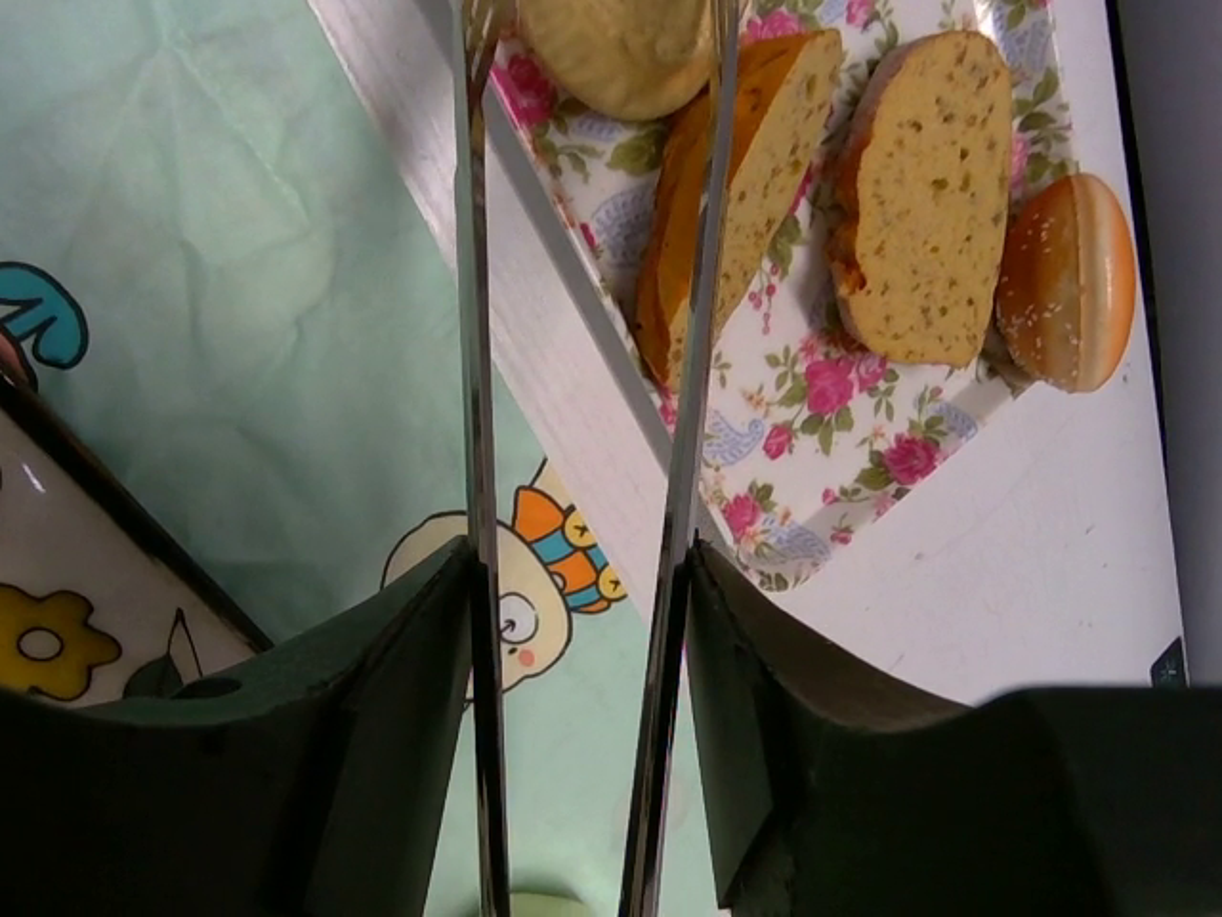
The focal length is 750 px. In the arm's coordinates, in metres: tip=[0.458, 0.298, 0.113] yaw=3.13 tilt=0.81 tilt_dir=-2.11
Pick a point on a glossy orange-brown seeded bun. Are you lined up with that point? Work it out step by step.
Glossy orange-brown seeded bun: at (1066, 283)
Where the gripper would land if lowered straight down: (451, 468)
Error right in the picture ≈ 0.223 m
Error up in the picture ≈ 0.059 m
Picture right, in the arm's axes = (cos(yaw), sin(yaw)) = (cos(3.13), sin(3.13)) = (-1.000, 0.012)
Picture up, in the arm's axes = (-sin(yaw), cos(yaw)) = (-0.012, -1.000)
Move = error right × picture right + error up × picture up = 0.223 × (-1.000, 0.012) + 0.059 × (-0.012, -1.000) = (-0.224, -0.056) m
Goal = tip + move = (0.458, 0.298) + (-0.224, -0.056) = (0.234, 0.242) m
Length of the move = √((-0.224)² + (-0.056)²) = 0.231 m
Lined up (within 0.02 m)? 0.231 ≥ 0.02, so no
